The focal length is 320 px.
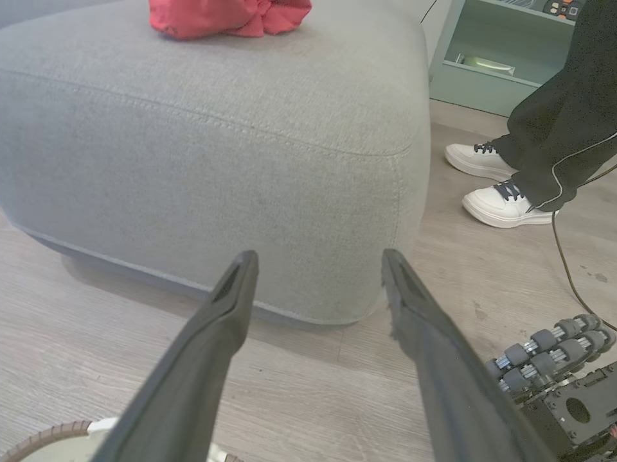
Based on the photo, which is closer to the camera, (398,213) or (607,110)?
(398,213)

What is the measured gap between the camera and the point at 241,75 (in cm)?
29.5

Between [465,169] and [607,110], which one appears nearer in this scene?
[607,110]

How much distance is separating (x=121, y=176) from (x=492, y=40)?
5.385ft

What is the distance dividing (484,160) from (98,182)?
978mm

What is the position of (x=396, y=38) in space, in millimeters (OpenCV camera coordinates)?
(141, -312, 484)

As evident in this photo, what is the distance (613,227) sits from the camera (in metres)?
0.853

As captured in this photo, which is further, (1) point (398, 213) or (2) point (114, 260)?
(2) point (114, 260)

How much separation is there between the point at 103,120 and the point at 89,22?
0.538 feet

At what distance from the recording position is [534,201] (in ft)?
2.464

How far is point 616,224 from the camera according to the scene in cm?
86.9

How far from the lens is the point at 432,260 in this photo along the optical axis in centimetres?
67.0

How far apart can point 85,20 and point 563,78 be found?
93.0cm

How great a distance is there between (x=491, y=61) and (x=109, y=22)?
5.181ft

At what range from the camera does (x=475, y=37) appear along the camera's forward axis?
4.352ft

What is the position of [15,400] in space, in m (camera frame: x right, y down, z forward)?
(-0.361, 0.210, 0.394)

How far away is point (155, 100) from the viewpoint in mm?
281

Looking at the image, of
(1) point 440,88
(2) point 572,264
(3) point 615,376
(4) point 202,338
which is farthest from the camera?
(1) point 440,88

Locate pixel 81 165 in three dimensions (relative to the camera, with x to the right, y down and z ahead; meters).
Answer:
(-0.227, -0.066, 0.320)

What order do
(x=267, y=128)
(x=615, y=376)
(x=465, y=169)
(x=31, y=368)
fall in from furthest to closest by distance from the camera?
(x=465, y=169) > (x=31, y=368) > (x=615, y=376) > (x=267, y=128)

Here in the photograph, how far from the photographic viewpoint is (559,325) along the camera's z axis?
1.082 feet

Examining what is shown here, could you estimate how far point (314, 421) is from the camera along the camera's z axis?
41.4 cm

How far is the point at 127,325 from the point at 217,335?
48.0 cm
